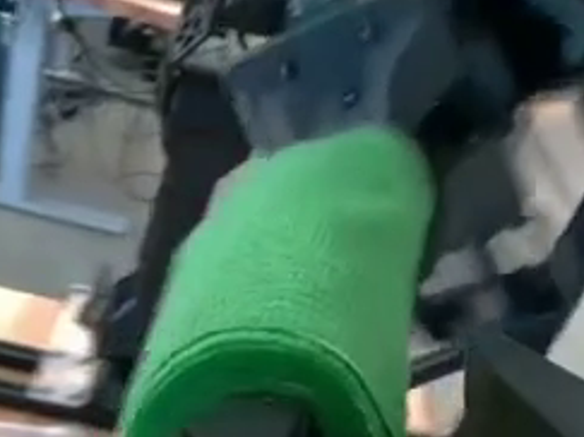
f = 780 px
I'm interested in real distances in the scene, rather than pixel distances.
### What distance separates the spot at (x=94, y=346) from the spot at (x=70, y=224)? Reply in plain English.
A string stretched from the spot at (x=94, y=346) to the spot at (x=70, y=224) would measure 1.67 metres.

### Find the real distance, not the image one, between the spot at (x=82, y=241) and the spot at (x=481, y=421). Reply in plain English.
The distance separating the spot at (x=82, y=241) and the spot at (x=481, y=421) is roughly 2.35 metres.

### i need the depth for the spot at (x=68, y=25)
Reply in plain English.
Judging by eye, the spot at (x=68, y=25) is 2.19 metres from the camera.

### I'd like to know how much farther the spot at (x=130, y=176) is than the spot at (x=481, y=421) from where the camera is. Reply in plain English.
Seen from the camera, the spot at (x=130, y=176) lies further off than the spot at (x=481, y=421) by about 2.63 metres.

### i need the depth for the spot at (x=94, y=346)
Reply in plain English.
From the lens, the spot at (x=94, y=346) is about 0.81 metres away.

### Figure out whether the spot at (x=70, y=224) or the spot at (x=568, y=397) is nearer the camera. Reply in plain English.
Weighing the spot at (x=568, y=397) against the spot at (x=70, y=224) for camera distance, the nearer is the spot at (x=568, y=397).

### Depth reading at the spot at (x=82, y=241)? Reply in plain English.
The z-distance from the camera to the spot at (x=82, y=241) is 2.35 metres.

